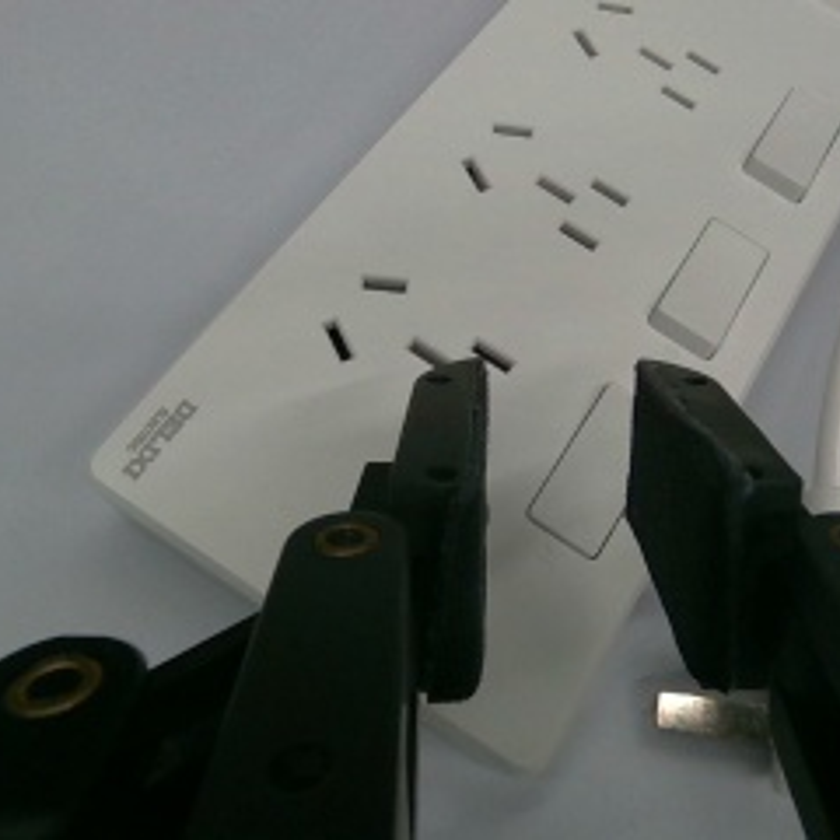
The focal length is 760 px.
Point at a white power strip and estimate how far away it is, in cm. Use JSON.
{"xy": [575, 225], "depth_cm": 14.8}
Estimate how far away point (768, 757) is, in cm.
13.9
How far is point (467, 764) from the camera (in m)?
0.133
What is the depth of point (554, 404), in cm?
13.4
